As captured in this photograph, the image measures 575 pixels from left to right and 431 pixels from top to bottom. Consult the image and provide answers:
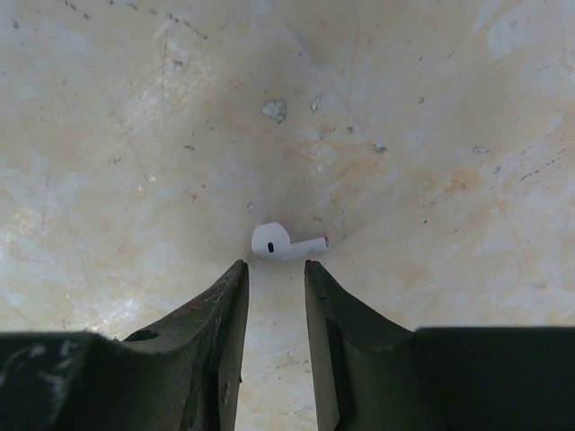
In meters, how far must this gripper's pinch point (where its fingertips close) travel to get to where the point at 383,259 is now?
0.049

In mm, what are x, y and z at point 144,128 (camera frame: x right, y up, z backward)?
(-51, 32, -124)

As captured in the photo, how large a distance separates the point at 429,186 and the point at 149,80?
115 mm

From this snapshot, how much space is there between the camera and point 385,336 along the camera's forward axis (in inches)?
2.82

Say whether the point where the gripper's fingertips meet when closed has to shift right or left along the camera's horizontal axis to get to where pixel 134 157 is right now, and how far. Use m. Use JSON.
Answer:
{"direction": "left", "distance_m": 0.052}

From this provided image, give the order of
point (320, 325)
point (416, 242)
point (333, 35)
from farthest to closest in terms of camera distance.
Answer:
point (416, 242) > point (333, 35) > point (320, 325)

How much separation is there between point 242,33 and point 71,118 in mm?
65

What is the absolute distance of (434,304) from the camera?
17.8 cm

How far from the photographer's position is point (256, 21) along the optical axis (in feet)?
0.371

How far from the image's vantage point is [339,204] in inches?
5.75

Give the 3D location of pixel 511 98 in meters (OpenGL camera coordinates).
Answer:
(0.086, 0.046, -0.133)

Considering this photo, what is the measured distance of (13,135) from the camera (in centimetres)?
12.0

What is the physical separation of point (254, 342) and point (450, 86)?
143 mm

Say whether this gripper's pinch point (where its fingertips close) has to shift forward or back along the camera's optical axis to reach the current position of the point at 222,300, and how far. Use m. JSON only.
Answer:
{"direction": "back", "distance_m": 0.051}

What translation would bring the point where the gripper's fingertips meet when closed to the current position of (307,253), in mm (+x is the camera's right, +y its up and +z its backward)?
(13, 5, -6)

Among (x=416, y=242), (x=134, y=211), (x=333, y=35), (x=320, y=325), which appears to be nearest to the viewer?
(x=320, y=325)

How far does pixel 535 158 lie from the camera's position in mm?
146

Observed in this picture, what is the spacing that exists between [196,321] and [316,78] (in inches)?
3.51

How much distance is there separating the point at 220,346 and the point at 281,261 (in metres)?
0.079

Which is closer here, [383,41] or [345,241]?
[383,41]

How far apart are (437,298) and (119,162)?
15.7 cm

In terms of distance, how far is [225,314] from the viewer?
9.0 centimetres

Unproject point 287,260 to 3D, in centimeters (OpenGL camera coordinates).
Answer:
(0.0, -1.9, -15.6)

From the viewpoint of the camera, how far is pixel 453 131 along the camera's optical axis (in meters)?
0.137

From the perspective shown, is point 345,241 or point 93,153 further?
point 345,241

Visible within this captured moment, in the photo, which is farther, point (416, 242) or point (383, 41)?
point (416, 242)

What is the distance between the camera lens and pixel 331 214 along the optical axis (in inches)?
5.81
